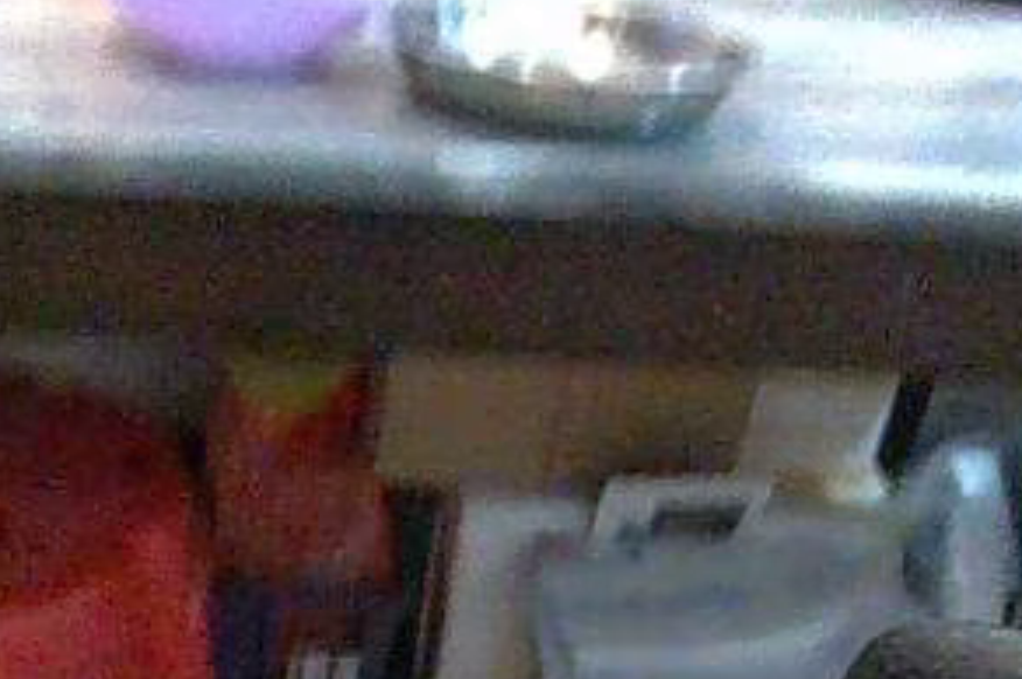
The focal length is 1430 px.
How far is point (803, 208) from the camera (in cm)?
52.5
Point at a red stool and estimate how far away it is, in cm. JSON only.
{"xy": [50, 498], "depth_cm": 78.6}
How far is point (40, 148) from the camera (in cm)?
50.7
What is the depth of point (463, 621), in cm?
117.2
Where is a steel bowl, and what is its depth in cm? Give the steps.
Pixel: (523, 78)
Edges: (398, 34), (734, 82)
Span in pixels = √((734 - 398)² + (82 - 34)²) = 339 px
Physical span ≈ 13.3 cm
Distance from the camera = focal length × physical span / span in pixels = 1430 × 13.3 / 339 = 56.1 cm
